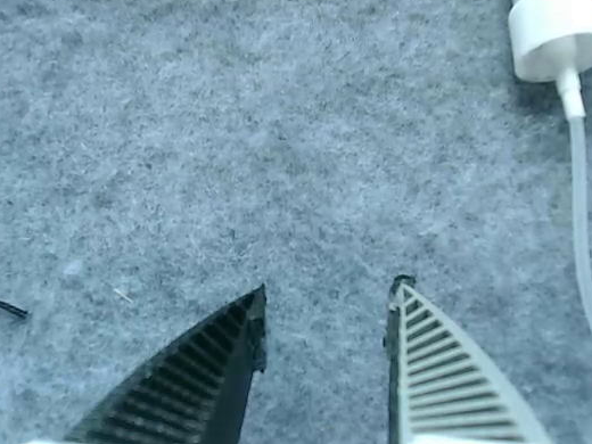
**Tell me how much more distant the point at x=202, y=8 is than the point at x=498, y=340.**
3.0 cm

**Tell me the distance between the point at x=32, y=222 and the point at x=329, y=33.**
10.2 cm

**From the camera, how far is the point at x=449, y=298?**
13.2 cm

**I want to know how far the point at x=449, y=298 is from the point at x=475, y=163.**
3.7 cm

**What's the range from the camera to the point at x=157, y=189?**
14.4 cm

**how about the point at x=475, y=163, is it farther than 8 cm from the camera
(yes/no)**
yes

